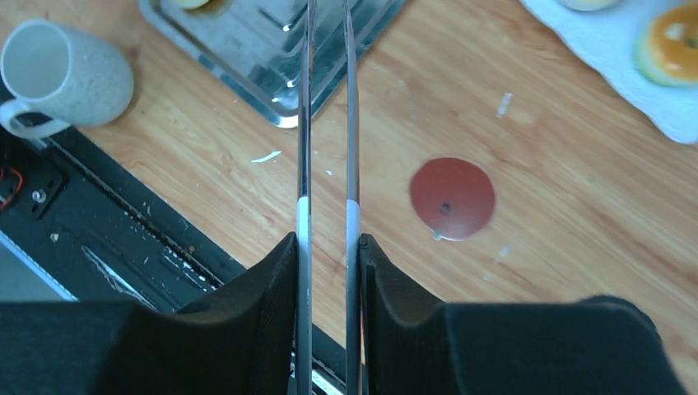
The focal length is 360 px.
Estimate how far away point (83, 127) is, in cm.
42.0
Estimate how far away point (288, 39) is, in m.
0.383
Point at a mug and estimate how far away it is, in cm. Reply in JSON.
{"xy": [68, 90], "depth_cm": 33.0}
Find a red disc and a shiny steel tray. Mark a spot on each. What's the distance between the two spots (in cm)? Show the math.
Red disc: at (452, 189), depth ≈ 35.4 cm
Shiny steel tray: at (240, 34), depth ≈ 39.2 cm
Difference across the image ≈ 28.3 cm
Depth difference = 39.2 - 35.4 = 3.8 cm
Straight-line distance = √(difference across the image² + depth difference²) = √(28.3² + 3.8²) = 28.6 cm
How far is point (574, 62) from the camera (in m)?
0.340
